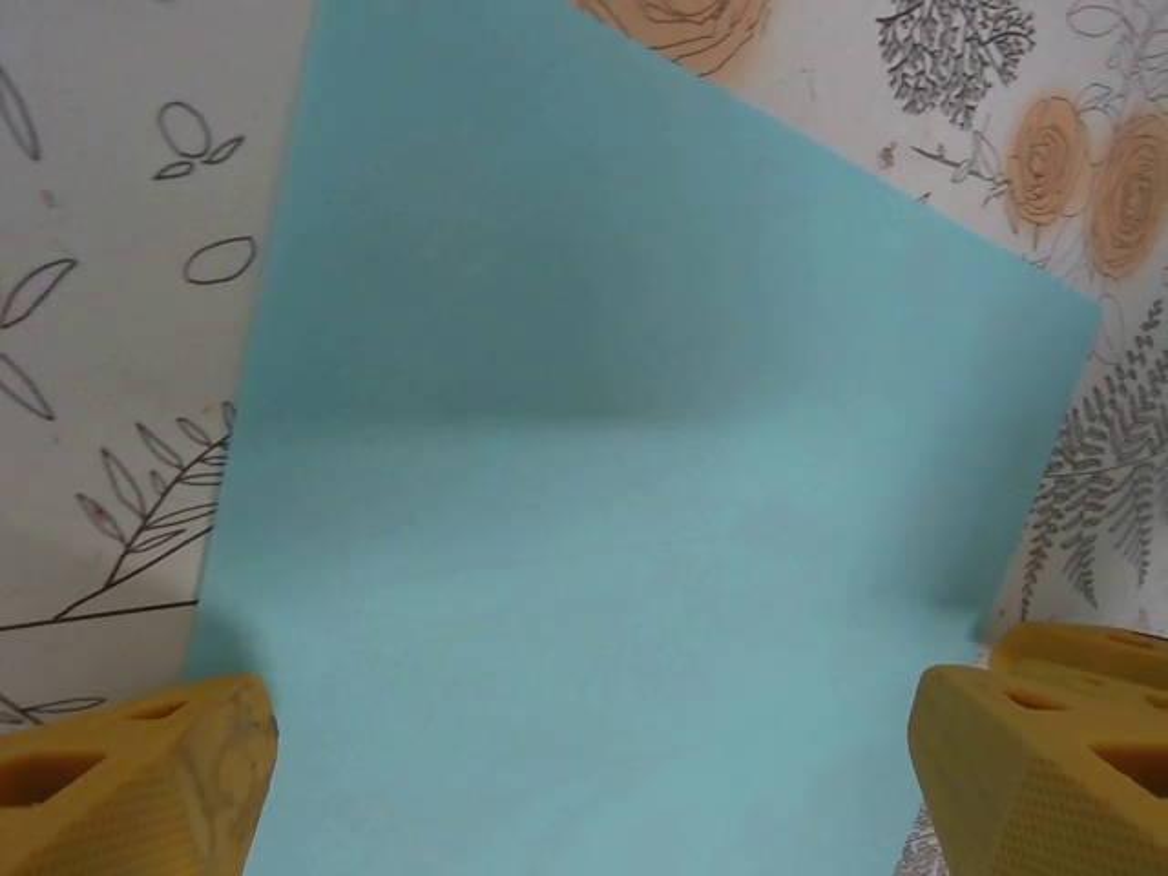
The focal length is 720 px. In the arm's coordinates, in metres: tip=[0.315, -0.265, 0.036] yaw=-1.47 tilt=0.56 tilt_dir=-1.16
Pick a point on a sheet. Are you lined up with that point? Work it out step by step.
Sheet: pixel (621, 475)
Where the gripper would land: (506, 617)
Offset right in the picture ≈ 0.021 m
Offset up in the picture ≈ 0.020 m
Picture right, in the arm's axes = (cos(yaw), sin(yaw)) = (cos(-1.47), sin(-1.47)) = (0.101, -0.995)
Picture up, in the arm's axes = (-sin(yaw), cos(yaw)) = (0.995, 0.101)
Move = offset right × picture right + offset up × picture up = 0.021 × (0.101, -0.995) + 0.020 × (0.995, 0.101) = (0.022, -0.019) m
New position = tip + move = (0.315, -0.265) + (0.022, -0.019) = (0.337, -0.284) m
Distance to move = √(0.022² + (-0.019)²) = 0.029 m
Lined up (within 0.02 m)? 0.029 ≥ 0.02, so no
